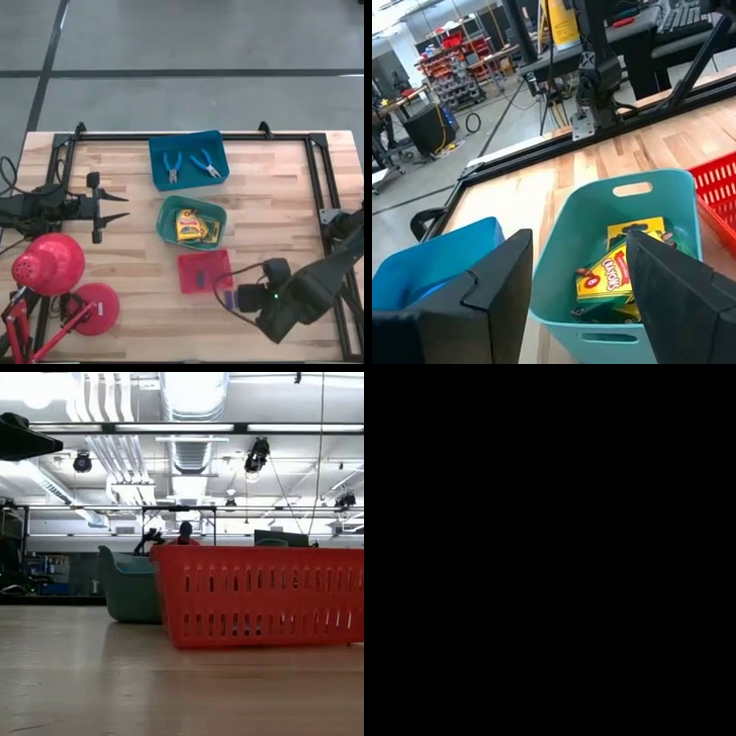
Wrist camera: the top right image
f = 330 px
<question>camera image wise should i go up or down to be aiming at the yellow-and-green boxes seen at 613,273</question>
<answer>down</answer>
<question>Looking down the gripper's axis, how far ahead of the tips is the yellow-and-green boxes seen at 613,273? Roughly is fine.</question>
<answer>167 millimetres</answer>
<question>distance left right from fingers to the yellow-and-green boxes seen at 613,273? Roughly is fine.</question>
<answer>right by 50 millimetres</answer>
